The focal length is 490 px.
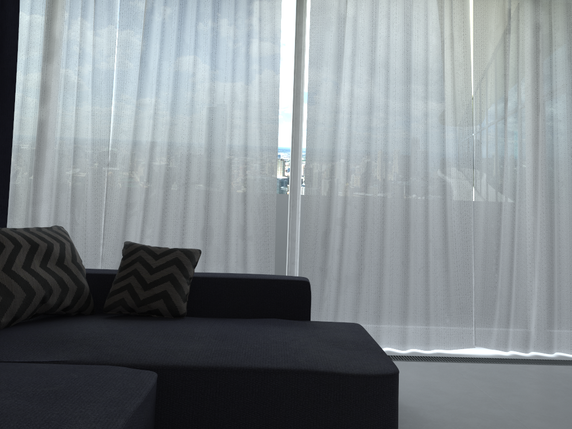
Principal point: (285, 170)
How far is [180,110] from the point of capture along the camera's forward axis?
3.29 meters

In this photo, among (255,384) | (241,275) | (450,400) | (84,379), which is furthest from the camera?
(241,275)

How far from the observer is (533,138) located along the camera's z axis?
3.27m

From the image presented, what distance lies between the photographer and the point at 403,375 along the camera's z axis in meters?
2.64

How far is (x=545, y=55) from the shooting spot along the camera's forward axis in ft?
11.1

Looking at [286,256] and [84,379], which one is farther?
[286,256]

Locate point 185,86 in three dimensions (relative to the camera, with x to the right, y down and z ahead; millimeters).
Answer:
(-676, -567, 3326)

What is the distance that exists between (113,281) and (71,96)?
141 centimetres

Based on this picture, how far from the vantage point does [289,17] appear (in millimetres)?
3483

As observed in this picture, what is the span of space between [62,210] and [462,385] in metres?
2.59

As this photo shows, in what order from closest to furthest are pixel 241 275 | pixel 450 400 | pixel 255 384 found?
pixel 255 384, pixel 450 400, pixel 241 275

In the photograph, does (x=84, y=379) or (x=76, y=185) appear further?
(x=76, y=185)

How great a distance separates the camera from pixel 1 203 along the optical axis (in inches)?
123

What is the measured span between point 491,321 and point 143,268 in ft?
7.21

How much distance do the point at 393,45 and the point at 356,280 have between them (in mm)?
1599

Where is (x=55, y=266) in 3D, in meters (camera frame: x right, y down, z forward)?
(-1.08, 0.45, 2.30)

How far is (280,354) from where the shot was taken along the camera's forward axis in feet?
6.01

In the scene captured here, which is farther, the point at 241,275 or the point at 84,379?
the point at 241,275

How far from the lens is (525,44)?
11.1ft

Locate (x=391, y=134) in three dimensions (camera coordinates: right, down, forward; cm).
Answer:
(71, -24, 331)

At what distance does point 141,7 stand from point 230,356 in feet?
8.24

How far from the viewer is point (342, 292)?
317cm

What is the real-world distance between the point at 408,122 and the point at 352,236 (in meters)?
0.83
